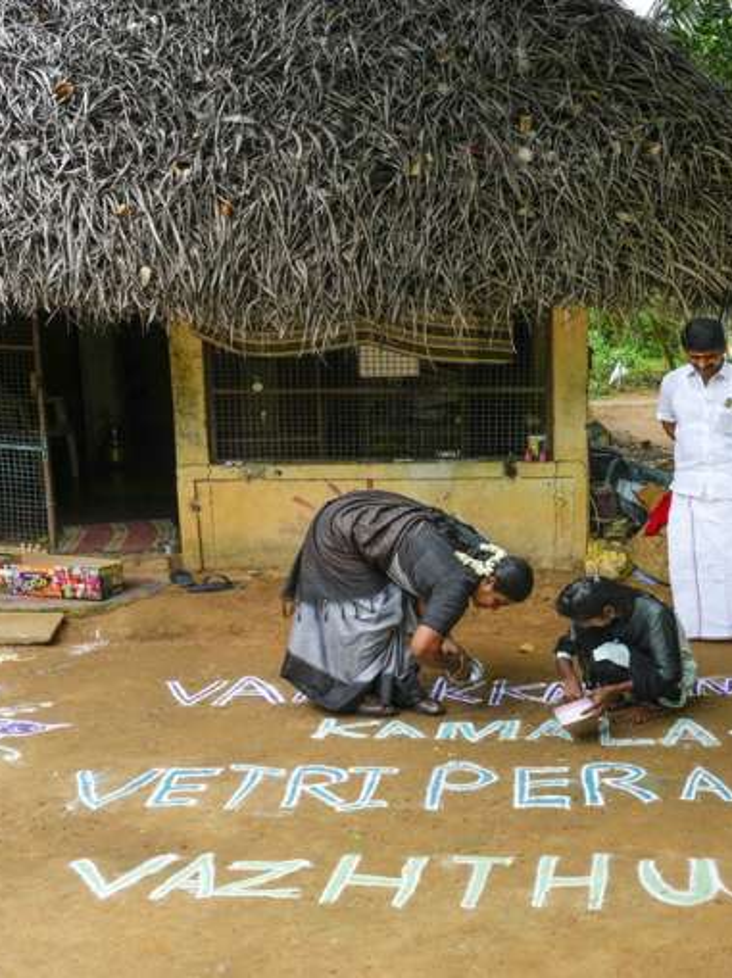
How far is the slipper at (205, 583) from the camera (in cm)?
736.7
